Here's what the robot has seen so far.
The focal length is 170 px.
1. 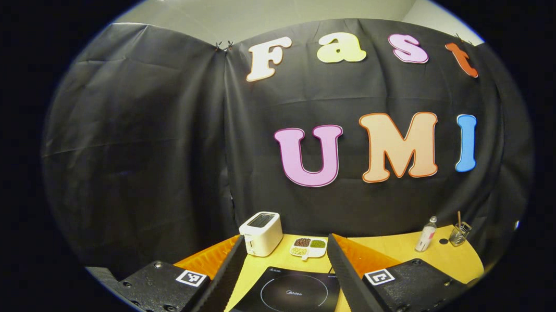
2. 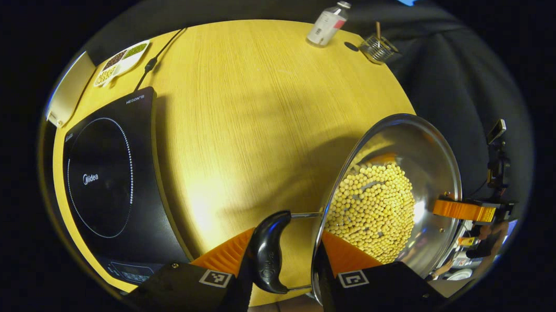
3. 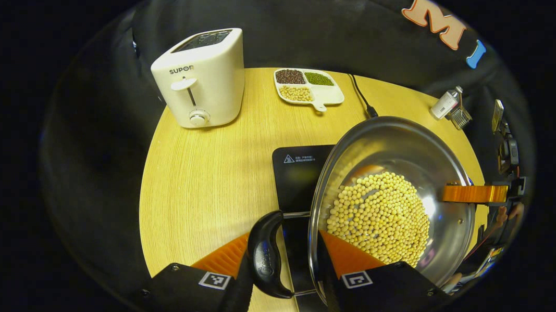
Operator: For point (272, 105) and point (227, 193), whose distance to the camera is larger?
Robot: point (272, 105)
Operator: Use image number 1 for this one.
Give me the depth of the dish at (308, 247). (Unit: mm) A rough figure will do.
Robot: 601
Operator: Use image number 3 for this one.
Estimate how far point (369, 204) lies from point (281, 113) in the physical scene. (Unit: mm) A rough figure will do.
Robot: 210
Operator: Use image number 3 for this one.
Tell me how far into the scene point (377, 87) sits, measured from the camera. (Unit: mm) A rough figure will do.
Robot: 382
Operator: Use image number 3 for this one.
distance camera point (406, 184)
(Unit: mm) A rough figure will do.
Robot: 188
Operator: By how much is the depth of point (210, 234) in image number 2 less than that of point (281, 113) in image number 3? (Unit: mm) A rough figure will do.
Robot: 134
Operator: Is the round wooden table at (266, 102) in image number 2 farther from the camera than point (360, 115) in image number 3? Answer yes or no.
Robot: no
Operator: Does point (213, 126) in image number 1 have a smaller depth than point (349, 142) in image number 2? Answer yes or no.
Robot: no
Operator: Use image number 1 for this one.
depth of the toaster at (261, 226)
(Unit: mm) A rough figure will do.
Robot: 606
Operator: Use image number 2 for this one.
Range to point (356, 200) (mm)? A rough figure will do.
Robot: 179
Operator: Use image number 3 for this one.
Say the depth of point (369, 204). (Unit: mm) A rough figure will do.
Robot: 178
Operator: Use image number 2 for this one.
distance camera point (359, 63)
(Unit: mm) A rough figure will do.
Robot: 246
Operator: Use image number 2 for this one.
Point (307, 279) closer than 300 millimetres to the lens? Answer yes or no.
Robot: yes
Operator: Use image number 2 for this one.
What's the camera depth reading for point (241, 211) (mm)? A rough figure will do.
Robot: 152
